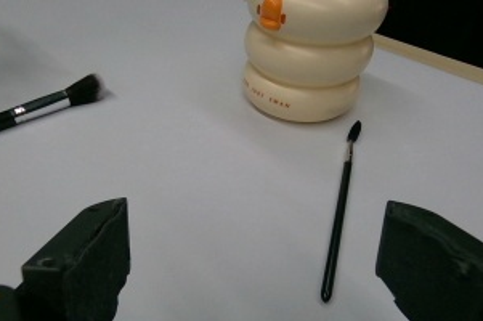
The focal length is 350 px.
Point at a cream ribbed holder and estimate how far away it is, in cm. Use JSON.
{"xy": [308, 36], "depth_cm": 23.6}
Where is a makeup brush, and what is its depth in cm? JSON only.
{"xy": [84, 92], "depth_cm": 30.2}
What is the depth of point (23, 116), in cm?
29.2
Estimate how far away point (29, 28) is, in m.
0.425
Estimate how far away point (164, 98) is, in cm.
31.6
